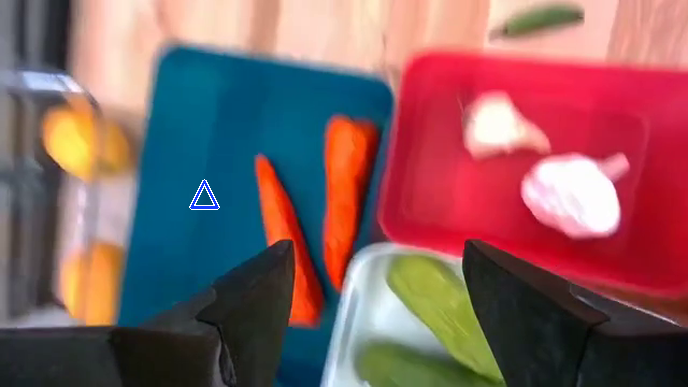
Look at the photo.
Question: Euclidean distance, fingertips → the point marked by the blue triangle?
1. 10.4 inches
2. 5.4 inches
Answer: 1.

